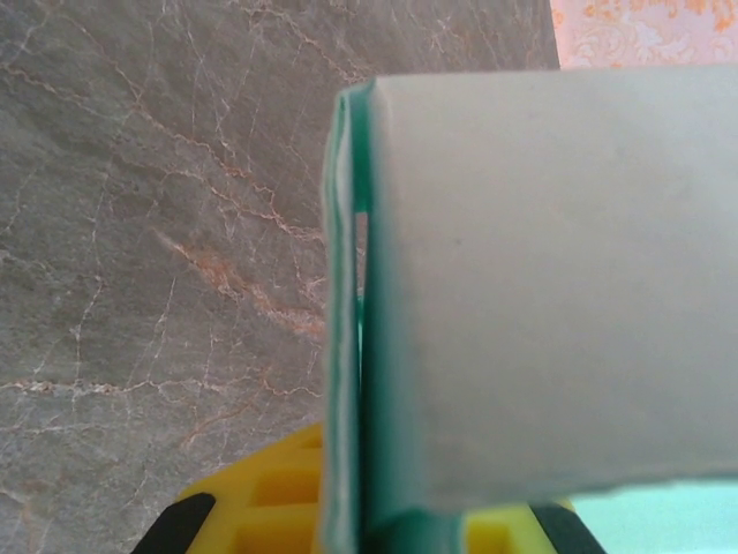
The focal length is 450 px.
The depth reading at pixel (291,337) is 190 mm.
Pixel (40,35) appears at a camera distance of 114 mm.
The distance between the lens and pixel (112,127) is 129 mm.
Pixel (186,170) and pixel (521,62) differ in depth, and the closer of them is pixel (186,170).
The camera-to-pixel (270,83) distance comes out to 164 mm.
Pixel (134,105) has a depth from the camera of 132 mm.
